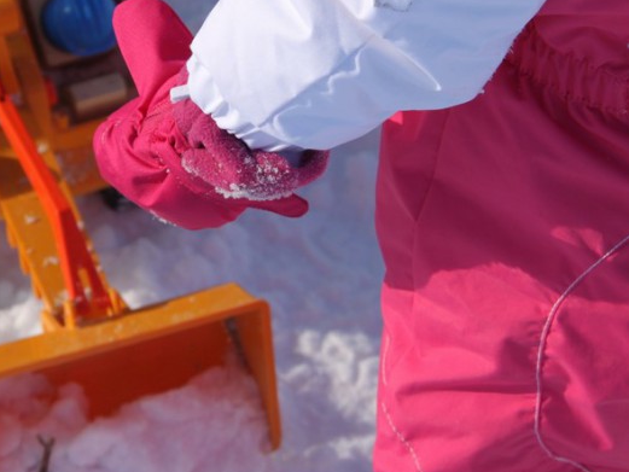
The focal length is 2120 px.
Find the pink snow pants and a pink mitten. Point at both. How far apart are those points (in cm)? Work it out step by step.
Pink snow pants: pixel (600, 351), depth ≈ 111.0 cm
Pink mitten: pixel (186, 137), depth ≈ 108.0 cm
Gap in the image plane ≈ 24.4 cm
Depth gap = 111.0 - 108.0 = 3.0 cm
Total distance = sqrt(gap in the image plane^2 + depth gap^2) = sqrt(24.4^2 + 3.0^2) = 24.6 cm
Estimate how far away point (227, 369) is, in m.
1.430
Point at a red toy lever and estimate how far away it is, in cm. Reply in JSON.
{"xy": [54, 210], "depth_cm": 135.1}
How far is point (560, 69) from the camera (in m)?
1.053
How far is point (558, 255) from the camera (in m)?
1.097
